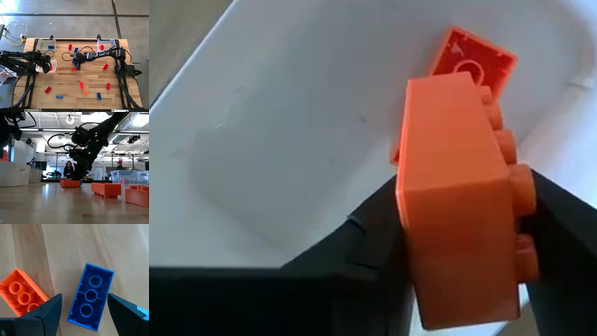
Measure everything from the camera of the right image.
Quick one: lateral offset from the jaws to the orange-red brick seen at [461, 201]? Answer: left by 0.5 cm
